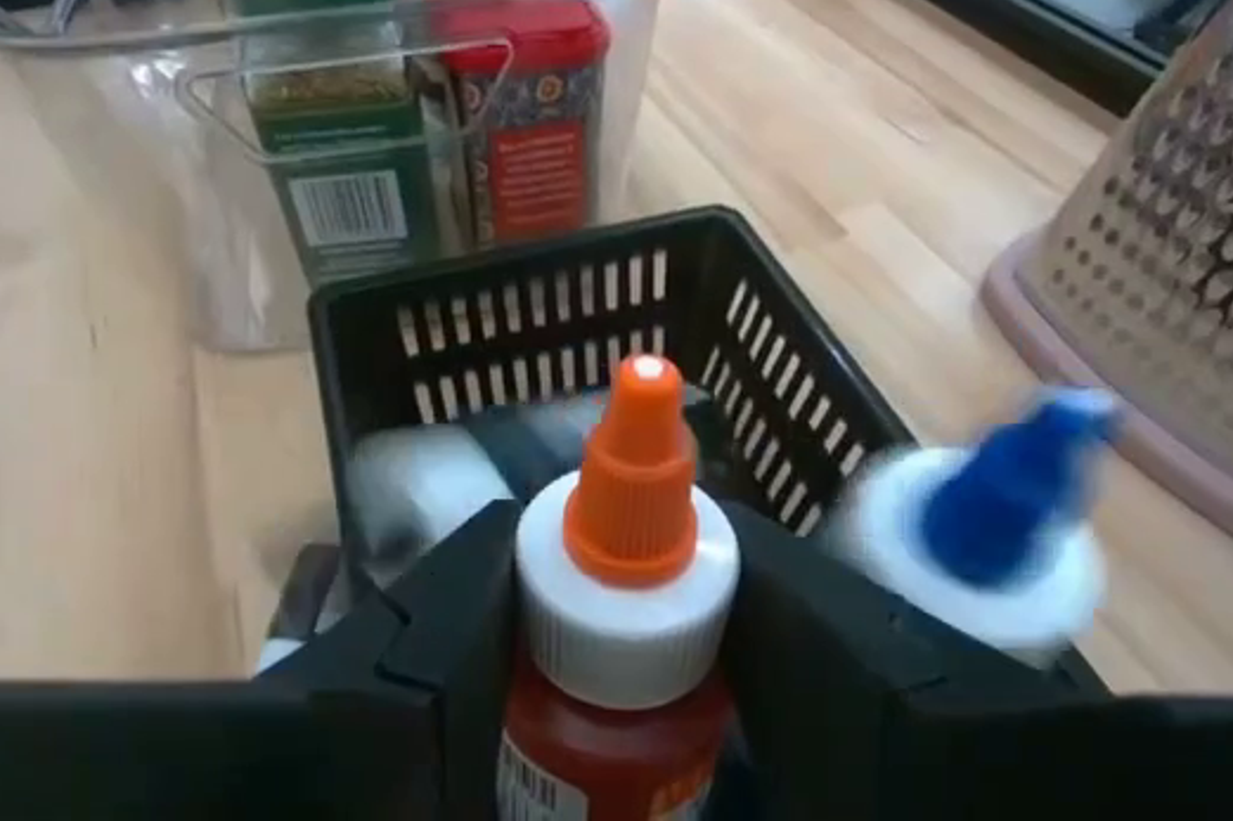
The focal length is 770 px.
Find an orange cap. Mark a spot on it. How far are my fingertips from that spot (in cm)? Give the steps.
Where the fingertips would meet: pixel (631, 530), depth ≈ 10.9 cm
Orange cap: pixel (633, 502), depth ≈ 8.1 cm
Forward = object depth − fingertip depth = 8.1 − 10.9 = -2.8 cm
Right of the fingertips ≈ -0.3 cm
Down from the fingertips ≈ -0.8 cm
Distance = √(forward² + right² + down²) = √((-2.8)² + (-0.3)² + (-0.8)²) = 2.9 cm
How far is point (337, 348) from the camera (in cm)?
18.0
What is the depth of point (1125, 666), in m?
0.18
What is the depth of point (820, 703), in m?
0.07
